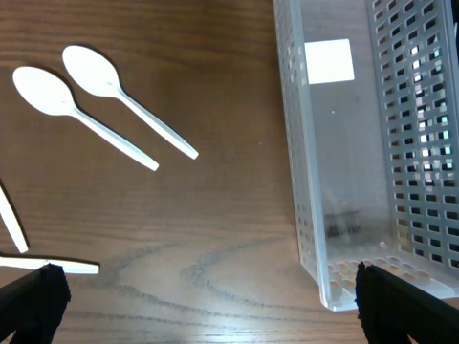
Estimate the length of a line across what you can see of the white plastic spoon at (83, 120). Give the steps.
Real size ≈ 15.9 cm
Edge pixels: (15, 69), (140, 163)
Size in pixels = sqrt((140 - 15)^2 + (163 - 69)^2) = 156 px
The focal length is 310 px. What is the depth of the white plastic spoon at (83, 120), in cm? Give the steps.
Distance = focal length * real size / size in pixels = 310 * 15.9 / 156 = 31.6 cm
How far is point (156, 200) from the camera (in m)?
0.32
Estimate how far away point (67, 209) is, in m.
0.32
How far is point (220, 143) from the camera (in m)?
0.33
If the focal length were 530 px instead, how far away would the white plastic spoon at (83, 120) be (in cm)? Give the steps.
Distance = focal length * real size / size in pixels = 530 * 15.9 / 156 = 54.0 cm
